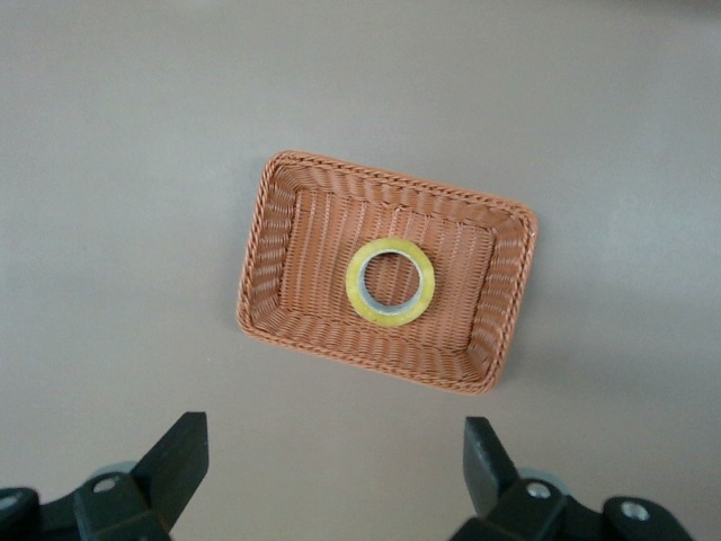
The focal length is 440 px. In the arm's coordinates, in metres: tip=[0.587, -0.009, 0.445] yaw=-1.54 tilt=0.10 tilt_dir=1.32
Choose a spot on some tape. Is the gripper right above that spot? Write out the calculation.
Tape: pixel (399, 315)
Going straight down, the gripper lands at: (389, 301)
Error right in the picture ~ 0.015 m
Error up in the picture ~ -0.011 m
Picture right, in the arm's axes = (cos(yaw), sin(yaw)) = (cos(-1.54), sin(-1.54)) = (0.031, -1.000)
Picture up, in the arm's axes = (-sin(yaw), cos(yaw)) = (1.000, 0.031)
Move = error right * picture right + error up * picture up = 0.015 * (0.031, -1.000) + (-0.011) * (1.000, 0.031) = (-0.011, -0.015) m
New position = tip + move = (0.587, -0.009) + (-0.011, -0.015) = (0.576, -0.024) m
Distance to move = sqrt((-0.011)**2 + (-0.015)**2) = 0.019 m
Lined up (within 0.02 m)? 0.019 < 0.02, so yes
